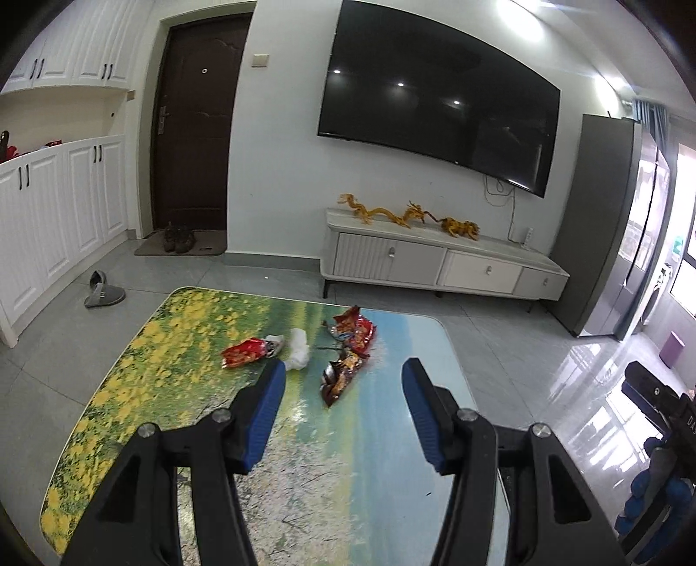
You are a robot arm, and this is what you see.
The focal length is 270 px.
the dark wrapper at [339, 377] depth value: 14 in
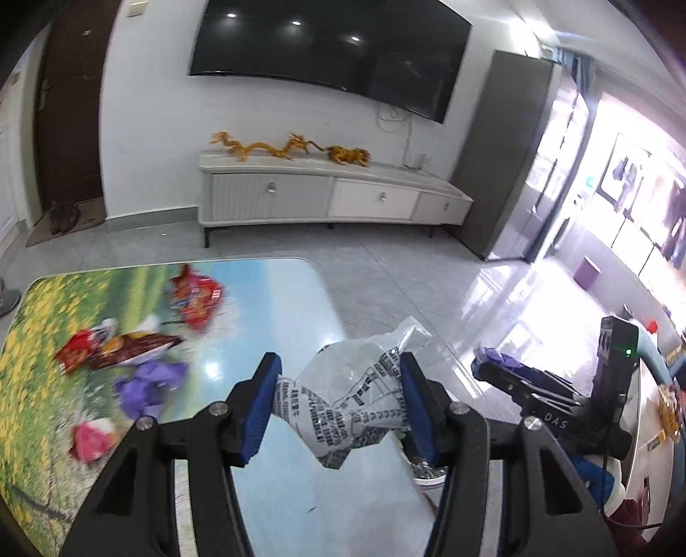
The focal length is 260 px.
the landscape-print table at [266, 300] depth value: 14 in
